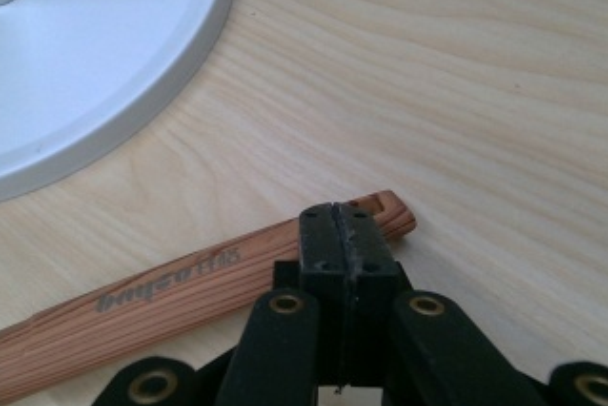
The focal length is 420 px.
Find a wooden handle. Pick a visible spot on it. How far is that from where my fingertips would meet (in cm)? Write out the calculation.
Where the fingertips would meet: at (324, 230), depth ≈ 11.2 cm
Wooden handle: at (100, 326), depth ≈ 9.0 cm
Forward = object depth − fingertip depth = 9.0 − 11.2 = -2.2 cm
Right of the fingertips ≈ -5.1 cm
Down from the fingertips ≈ 2.0 cm
Distance = √(forward² + right² + down²) = √((-2.2)² + (-5.1)² + 2.0²) = 5.9 cm
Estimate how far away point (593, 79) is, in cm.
14.0
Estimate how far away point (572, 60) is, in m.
0.144
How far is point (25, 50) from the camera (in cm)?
17.1
